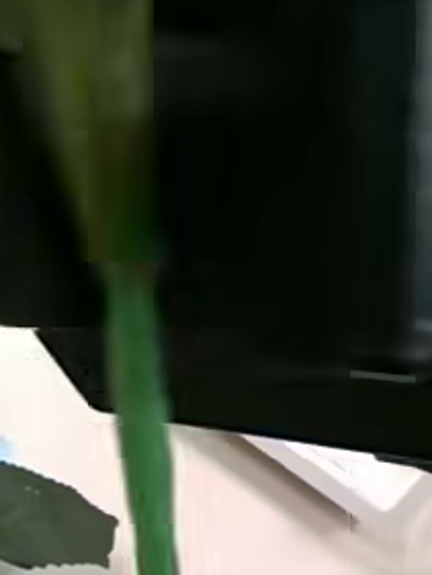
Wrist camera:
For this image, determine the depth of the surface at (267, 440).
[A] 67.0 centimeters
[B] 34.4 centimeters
A
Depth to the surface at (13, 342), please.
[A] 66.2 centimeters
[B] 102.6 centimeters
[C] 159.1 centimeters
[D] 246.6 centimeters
A
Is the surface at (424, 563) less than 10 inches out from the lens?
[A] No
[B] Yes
A
